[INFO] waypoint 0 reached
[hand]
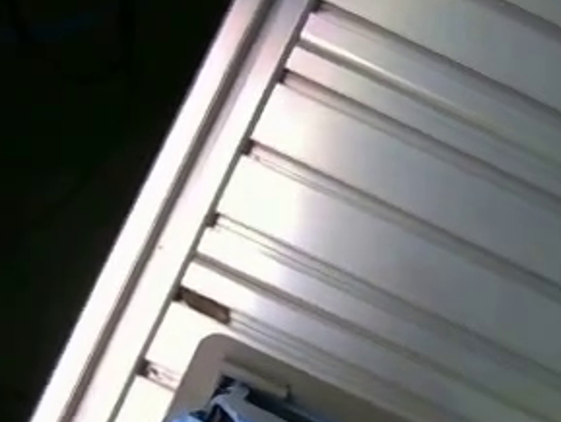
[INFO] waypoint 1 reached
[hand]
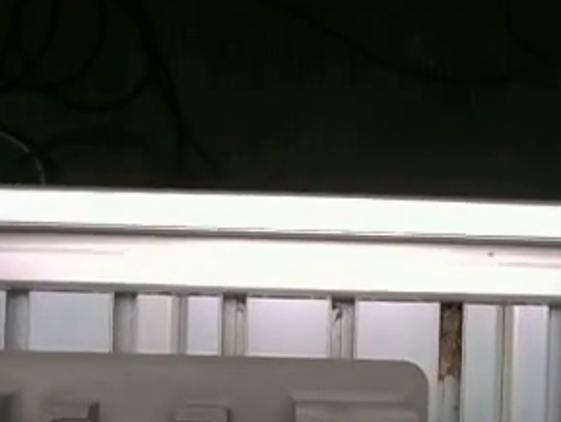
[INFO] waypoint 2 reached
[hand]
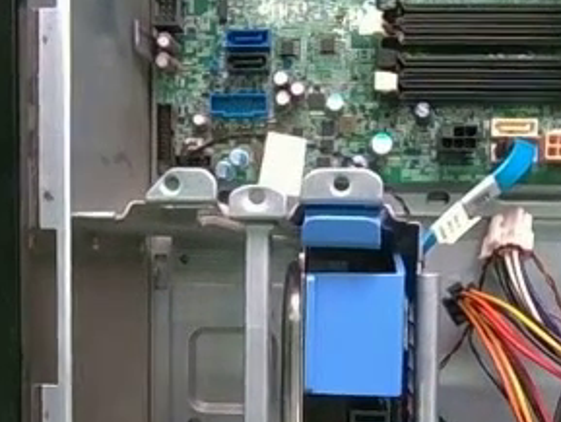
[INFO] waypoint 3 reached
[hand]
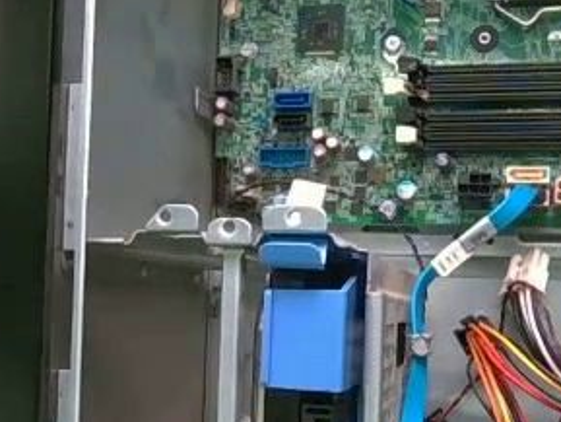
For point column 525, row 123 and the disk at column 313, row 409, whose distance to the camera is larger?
point column 525, row 123
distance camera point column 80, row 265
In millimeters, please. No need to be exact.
209mm
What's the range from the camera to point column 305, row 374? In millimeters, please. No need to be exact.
198mm
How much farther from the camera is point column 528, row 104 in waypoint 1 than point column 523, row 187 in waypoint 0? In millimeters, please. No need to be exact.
743mm
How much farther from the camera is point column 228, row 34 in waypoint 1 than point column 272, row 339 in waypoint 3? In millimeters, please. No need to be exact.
946mm
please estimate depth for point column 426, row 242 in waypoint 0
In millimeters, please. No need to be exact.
377mm
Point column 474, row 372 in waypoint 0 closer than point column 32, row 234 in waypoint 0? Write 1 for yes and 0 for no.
1
